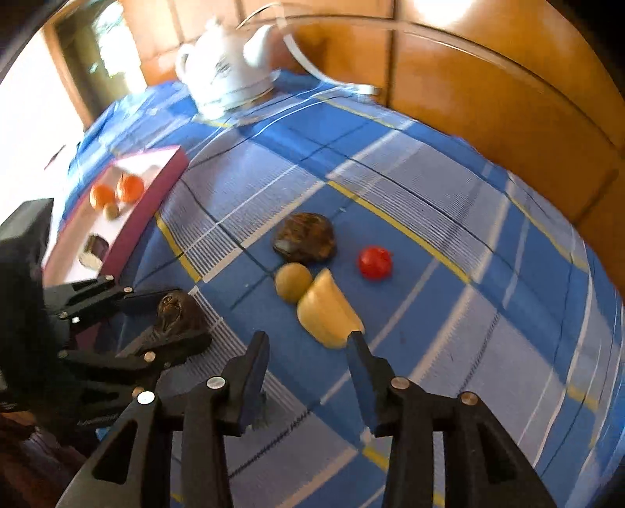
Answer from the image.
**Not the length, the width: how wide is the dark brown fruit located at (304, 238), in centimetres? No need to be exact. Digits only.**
5

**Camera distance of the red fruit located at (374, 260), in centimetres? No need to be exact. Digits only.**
17

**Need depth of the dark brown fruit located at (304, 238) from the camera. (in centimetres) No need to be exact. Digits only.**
18

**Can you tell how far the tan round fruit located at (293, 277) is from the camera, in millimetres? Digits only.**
166

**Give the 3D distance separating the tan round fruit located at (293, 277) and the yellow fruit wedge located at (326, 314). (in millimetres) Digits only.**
36

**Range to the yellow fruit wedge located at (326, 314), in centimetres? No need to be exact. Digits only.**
15

